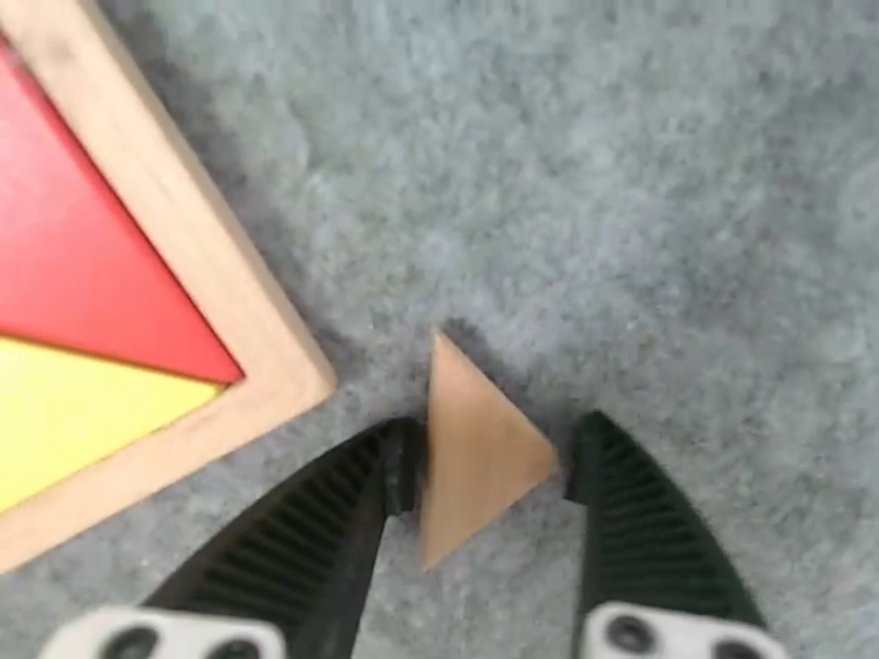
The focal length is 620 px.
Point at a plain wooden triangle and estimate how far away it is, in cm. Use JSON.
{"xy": [474, 455], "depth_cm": 11.1}
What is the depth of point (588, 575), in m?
0.085
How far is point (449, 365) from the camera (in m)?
0.105
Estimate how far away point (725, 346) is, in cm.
11.7
